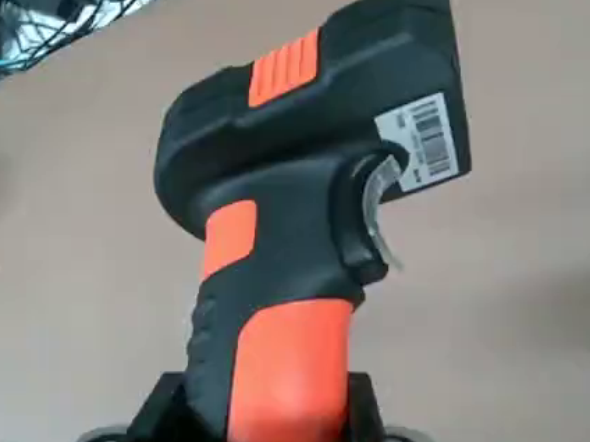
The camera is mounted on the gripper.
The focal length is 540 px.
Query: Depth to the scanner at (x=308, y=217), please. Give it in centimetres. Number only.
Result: 13.6
